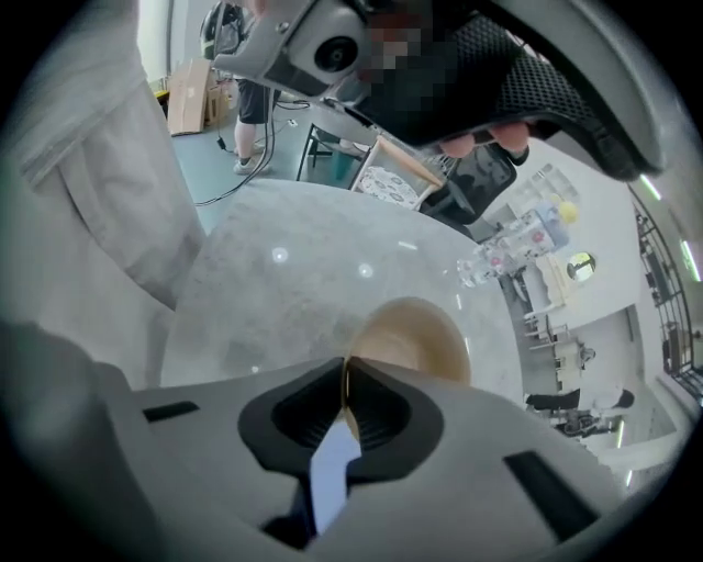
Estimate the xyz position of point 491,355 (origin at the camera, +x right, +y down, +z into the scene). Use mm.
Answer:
(287, 160, 255)

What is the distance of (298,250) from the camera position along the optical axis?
0.661ft

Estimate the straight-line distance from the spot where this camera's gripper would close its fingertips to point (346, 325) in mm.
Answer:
78

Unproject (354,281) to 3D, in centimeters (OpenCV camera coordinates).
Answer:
(0.6, 0.7, 21.2)

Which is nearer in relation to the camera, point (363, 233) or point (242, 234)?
point (242, 234)

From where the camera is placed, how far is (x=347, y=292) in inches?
7.96

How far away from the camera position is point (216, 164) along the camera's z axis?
3.613 ft

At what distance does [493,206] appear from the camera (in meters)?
2.628

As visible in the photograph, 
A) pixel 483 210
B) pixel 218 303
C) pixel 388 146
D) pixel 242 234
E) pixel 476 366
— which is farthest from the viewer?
pixel 483 210

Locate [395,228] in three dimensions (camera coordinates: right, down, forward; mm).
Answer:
(84, -86, 289)

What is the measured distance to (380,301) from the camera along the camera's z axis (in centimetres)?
21.4

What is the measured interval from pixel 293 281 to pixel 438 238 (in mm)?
312

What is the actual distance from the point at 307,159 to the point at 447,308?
1829 mm

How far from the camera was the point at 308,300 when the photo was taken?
7.11 inches

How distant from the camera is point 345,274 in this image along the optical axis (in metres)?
0.211

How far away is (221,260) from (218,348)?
0.096 metres

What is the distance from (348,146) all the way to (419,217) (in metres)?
1.023

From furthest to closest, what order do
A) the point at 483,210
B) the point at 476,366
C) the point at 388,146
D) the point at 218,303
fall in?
the point at 483,210
the point at 388,146
the point at 476,366
the point at 218,303

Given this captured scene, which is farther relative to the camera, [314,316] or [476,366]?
[476,366]

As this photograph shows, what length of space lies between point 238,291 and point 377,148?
873mm

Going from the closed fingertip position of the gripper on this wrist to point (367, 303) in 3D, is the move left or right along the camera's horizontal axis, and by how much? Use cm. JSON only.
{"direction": "right", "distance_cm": 2.9}

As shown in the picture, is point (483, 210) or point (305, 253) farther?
point (483, 210)

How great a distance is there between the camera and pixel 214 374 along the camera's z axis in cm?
11.6

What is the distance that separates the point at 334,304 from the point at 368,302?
4.5 cm

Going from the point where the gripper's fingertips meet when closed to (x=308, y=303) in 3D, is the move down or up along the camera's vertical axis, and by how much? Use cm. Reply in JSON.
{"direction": "up", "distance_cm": 2.3}

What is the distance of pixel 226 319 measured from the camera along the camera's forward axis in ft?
0.463

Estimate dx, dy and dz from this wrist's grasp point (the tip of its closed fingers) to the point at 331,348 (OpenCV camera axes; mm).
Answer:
(-13, 24, 61)
